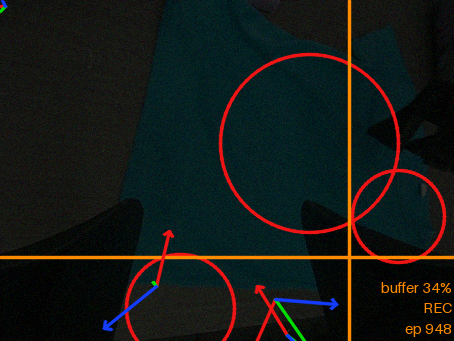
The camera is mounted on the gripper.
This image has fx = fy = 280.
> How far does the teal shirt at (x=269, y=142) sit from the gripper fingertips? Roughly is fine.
285 mm
